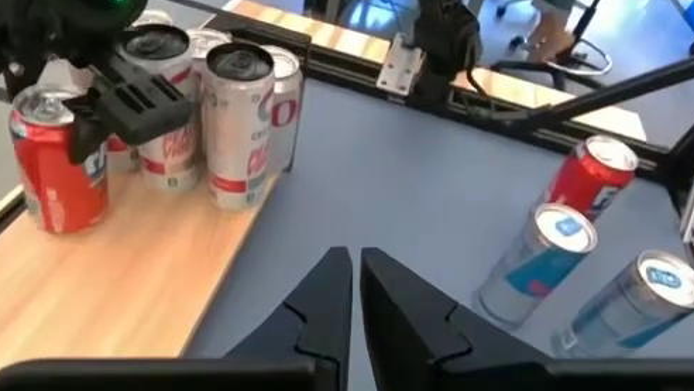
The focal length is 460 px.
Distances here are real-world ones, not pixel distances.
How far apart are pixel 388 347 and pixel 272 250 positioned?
1.365 feet

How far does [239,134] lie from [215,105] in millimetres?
32

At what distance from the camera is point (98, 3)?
0.27 meters

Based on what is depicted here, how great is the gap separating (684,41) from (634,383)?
4406mm

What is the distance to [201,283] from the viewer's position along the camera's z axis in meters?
0.39

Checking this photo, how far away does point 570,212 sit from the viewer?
1.363ft

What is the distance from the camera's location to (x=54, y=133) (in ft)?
1.05

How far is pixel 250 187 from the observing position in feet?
1.44

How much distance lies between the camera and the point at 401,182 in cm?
60.2

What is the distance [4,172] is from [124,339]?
1509mm

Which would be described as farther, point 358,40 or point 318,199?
point 358,40

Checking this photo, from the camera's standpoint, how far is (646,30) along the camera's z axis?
11.623ft

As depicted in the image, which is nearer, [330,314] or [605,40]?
[330,314]

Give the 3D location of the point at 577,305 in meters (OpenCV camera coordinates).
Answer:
(0.250, 0.120, 0.519)

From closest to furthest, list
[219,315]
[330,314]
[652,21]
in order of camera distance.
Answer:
1. [330,314]
2. [219,315]
3. [652,21]

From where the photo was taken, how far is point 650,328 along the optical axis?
38.8 cm

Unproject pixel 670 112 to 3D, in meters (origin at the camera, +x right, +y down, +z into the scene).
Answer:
(1.856, -0.481, 2.752)

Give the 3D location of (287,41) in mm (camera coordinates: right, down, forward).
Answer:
(-103, -260, 761)

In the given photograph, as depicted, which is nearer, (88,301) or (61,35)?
(61,35)

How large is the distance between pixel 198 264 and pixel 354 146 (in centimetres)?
30.1

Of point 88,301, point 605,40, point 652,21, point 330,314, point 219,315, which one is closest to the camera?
point 330,314

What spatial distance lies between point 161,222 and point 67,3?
0.22 metres

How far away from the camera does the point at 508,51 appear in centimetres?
289.8
